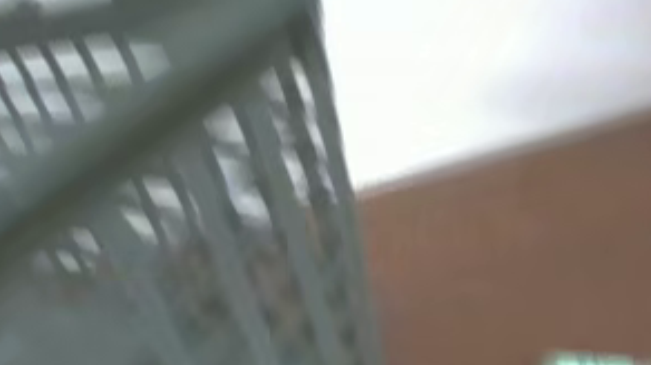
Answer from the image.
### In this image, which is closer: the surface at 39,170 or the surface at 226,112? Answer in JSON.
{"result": "surface at 39,170"}

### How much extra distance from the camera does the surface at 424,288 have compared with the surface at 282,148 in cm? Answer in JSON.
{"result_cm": 27.4}

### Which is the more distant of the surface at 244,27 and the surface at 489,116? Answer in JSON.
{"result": "surface at 489,116"}

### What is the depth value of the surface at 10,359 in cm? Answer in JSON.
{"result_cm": 17.4}

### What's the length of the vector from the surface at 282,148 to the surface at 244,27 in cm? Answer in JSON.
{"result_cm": 5.3}

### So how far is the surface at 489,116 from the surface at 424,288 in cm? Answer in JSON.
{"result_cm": 20.5}

